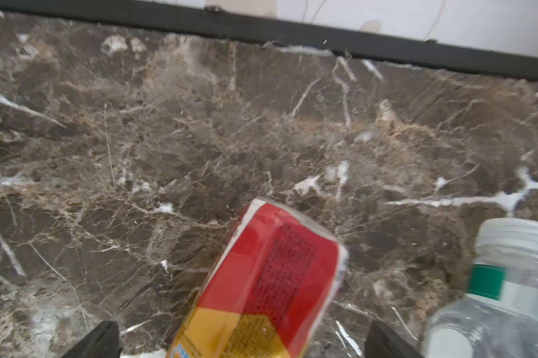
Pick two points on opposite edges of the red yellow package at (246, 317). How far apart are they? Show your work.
Physical span ≈ 5.4 cm
Endpoints: (199, 292), (305, 350)
Span in pixels = √((305 - 199)² + (350 - 292)²) = 121 px
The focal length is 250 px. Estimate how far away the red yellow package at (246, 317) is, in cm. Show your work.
Distance from the camera = focal length · physical span / span in pixels = 250 · 5.4 / 121 = 11.2 cm
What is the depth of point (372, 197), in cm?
17.9
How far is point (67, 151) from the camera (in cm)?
15.8
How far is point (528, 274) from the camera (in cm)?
14.0
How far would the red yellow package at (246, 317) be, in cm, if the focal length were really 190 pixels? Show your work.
Distance from the camera = focal length · physical span / span in pixels = 190 · 5.4 / 121 = 8.5 cm
